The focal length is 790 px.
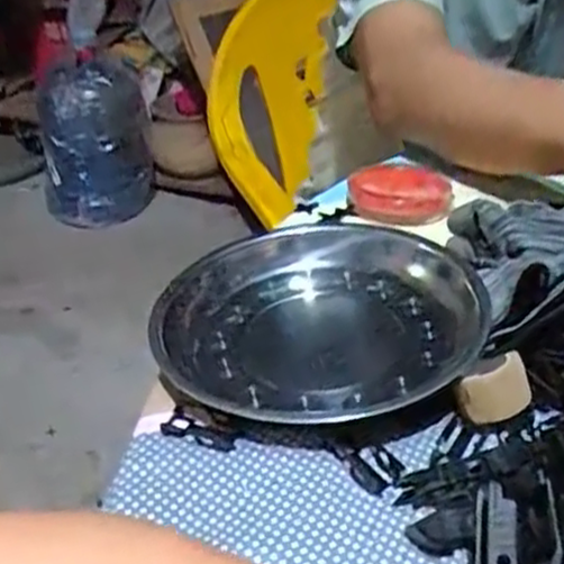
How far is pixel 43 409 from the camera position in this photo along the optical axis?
1821mm

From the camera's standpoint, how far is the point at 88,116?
2.361 metres

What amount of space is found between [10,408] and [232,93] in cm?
93.5

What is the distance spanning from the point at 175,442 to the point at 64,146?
89.90 inches

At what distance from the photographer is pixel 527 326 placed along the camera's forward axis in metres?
0.402

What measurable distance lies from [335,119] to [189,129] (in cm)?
149.9

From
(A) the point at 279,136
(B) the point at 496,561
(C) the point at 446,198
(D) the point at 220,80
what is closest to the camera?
(B) the point at 496,561

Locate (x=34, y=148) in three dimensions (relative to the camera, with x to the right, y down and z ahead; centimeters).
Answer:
(-81.2, -43.5, 267.7)

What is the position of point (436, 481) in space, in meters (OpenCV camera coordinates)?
(0.071, 0.092, 0.357)

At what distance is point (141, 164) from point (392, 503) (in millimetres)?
2313

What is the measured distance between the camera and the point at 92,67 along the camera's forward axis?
2.251 m

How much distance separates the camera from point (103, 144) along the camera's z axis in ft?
8.142

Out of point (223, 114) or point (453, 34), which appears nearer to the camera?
point (453, 34)

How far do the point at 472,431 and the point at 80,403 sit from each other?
1.562 m

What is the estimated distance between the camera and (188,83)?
270.4cm

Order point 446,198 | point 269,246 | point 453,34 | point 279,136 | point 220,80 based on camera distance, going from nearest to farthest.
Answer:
point 269,246 → point 446,198 → point 453,34 → point 220,80 → point 279,136

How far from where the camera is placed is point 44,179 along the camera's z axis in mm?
2633

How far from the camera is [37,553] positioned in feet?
0.892

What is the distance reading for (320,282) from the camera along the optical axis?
0.519 meters

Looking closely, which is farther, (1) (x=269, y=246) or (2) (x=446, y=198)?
(2) (x=446, y=198)

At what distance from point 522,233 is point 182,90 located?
2.226 metres

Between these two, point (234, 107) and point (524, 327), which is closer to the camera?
point (524, 327)

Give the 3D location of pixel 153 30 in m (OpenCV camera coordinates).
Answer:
(-0.428, -0.838, 2.729)
